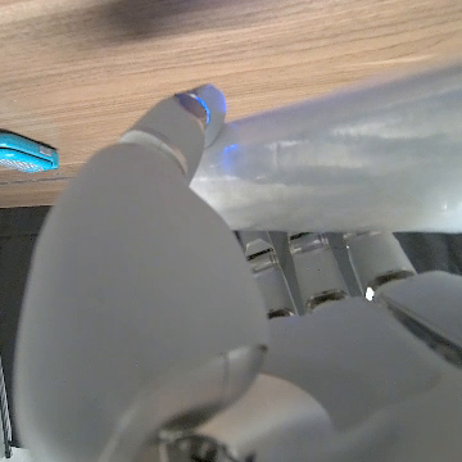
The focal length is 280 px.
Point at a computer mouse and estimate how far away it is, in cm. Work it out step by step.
Location: (18, 153)
Edges: (13, 168), (23, 137)
Size in pixels = √((23 − 13)² + (168 − 137)²) = 33 px
True size ≈ 4.0 cm
Depth = focal length × true size ÷ size in pixels = 280 × 4.0 ÷ 33 = 33.9 cm
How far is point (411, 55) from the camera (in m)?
0.23
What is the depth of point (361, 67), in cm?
24.0
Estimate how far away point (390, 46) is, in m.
0.22
